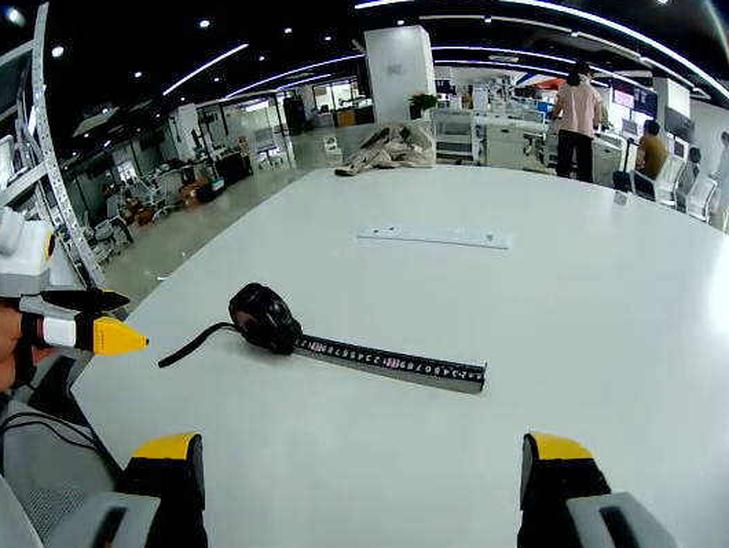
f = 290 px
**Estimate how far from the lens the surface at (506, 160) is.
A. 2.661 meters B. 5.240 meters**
A

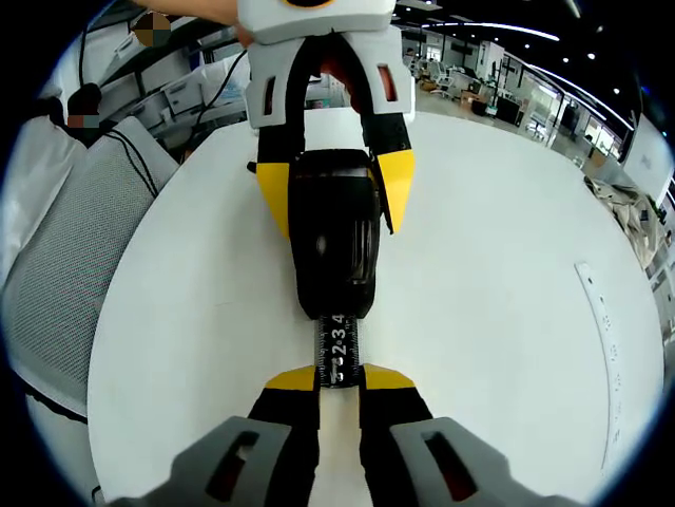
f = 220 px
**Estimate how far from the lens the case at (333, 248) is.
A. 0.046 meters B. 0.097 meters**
B

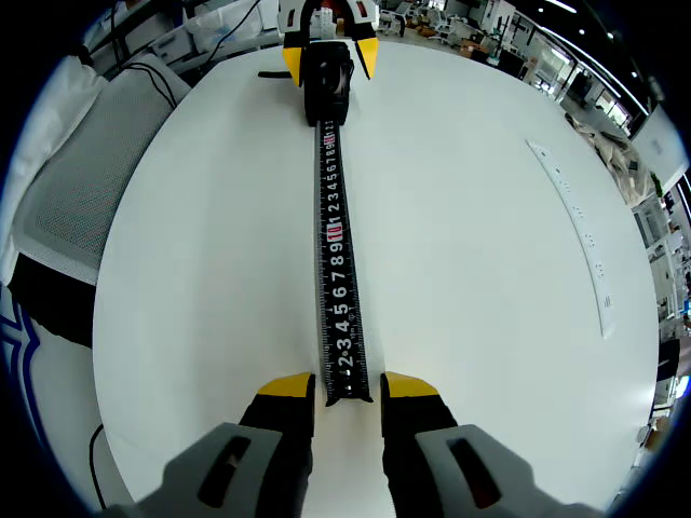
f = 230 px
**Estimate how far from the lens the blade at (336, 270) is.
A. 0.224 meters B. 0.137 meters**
B

